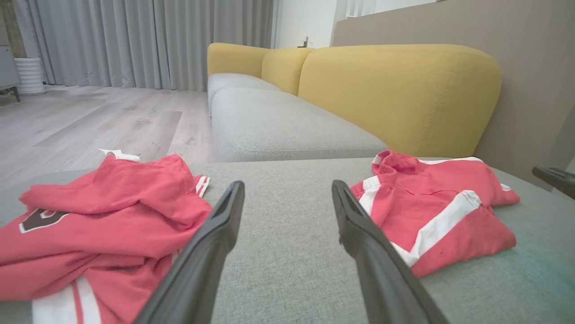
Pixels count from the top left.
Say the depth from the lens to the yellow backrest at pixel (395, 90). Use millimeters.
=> Roughly 794 mm from the viewpoint.
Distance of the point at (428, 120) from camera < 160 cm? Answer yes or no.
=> Yes
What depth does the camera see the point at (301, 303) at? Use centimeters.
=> Roughly 17.8 cm from the viewpoint.
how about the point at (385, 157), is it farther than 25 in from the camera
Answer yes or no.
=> No
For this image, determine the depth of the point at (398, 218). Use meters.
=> Roughly 0.258 m from the viewpoint.
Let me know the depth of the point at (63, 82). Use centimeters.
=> Approximately 275.5 cm.
